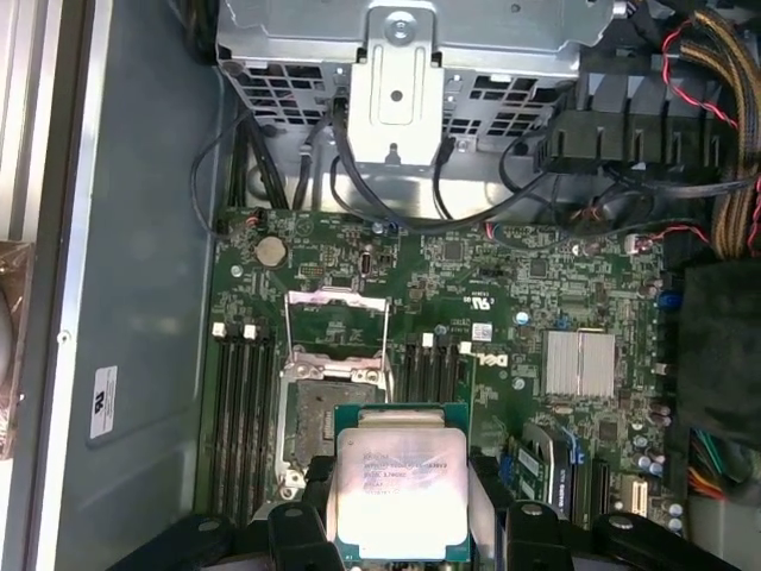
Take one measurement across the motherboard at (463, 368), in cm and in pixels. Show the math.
Real size ≈ 30.2 cm
Opposite edges: (206, 366), (655, 370)
Size in the image = √((655 − 206)² + (370 − 366)²) = 449 px
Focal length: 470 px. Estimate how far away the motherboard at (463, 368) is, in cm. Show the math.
Depth = focal length × real size / size in the image = 470 × 30.2 / 449 = 31.6 cm
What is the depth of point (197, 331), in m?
0.310
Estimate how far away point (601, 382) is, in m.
0.306
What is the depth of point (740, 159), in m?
0.236
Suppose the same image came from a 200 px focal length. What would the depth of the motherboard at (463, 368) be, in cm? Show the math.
Depth = focal length × real size / size in the image = 200 × 30.2 / 449 = 13.5 cm
